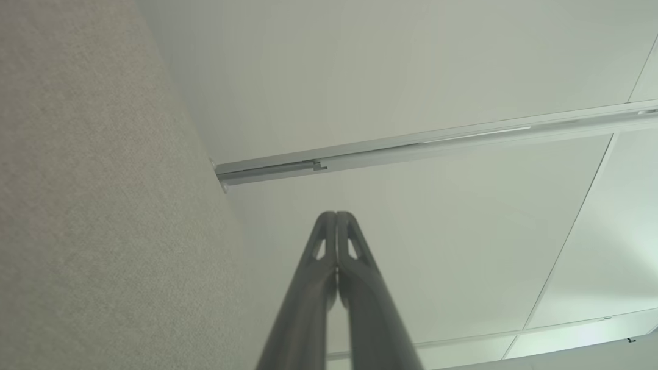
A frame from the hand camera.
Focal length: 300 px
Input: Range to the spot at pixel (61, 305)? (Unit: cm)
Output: Its depth is about 15.3 centimeters.
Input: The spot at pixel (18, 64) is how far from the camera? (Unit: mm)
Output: About 155 millimeters from the camera.
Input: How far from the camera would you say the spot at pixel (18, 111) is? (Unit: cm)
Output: 15.0 centimeters.
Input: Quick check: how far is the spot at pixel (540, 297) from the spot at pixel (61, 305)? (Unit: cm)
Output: My estimate is 140.8 centimeters.
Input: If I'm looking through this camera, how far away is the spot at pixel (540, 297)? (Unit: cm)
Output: The camera is 110.4 centimeters from the spot at pixel (540, 297).
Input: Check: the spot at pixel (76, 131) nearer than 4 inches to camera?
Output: no
